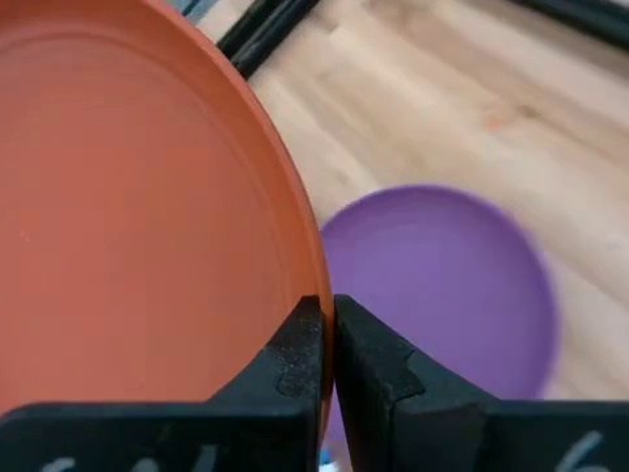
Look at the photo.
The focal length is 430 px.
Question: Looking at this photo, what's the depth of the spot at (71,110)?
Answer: 0.134 metres

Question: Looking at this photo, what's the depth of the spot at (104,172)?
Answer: 0.136 metres

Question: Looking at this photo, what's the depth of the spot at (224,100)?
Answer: 0.110 metres

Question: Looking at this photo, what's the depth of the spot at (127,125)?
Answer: 0.129 metres

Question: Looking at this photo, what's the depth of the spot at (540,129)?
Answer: 0.321 metres

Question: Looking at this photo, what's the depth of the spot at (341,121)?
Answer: 0.420 metres

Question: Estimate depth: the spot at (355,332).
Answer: 0.083 metres

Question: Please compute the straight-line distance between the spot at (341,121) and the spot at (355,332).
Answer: 0.362 metres

